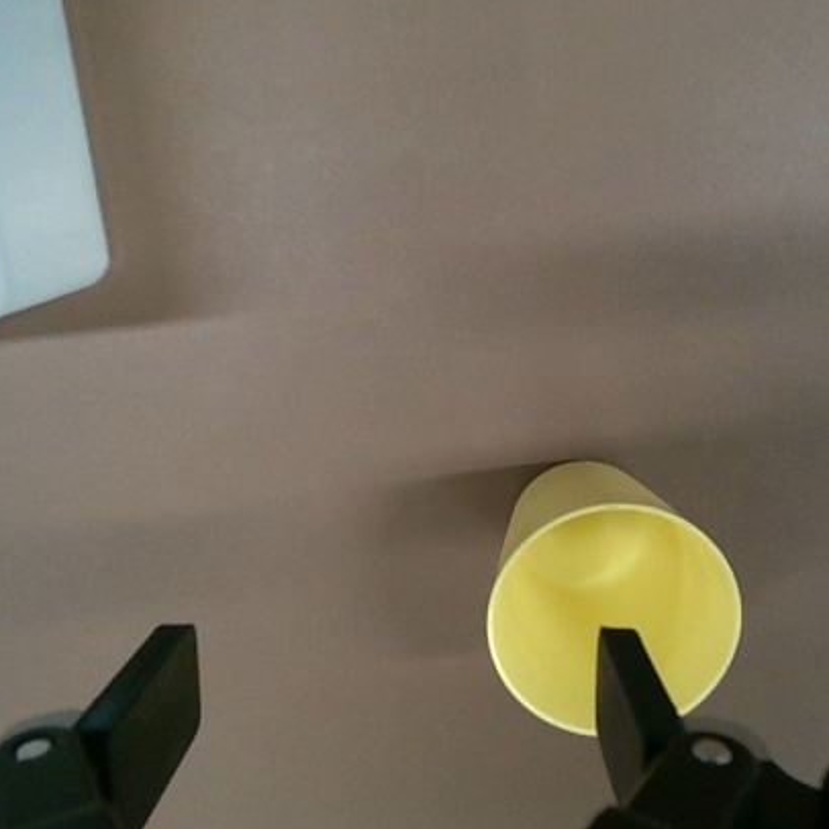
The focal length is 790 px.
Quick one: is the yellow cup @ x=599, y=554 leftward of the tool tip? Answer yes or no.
No
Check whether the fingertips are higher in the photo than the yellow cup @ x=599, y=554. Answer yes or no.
No.
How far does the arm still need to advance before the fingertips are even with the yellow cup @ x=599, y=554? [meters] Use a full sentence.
Along where the gripper points, the separation between its tips and the yellow cup @ x=599, y=554 is 0.152 m.
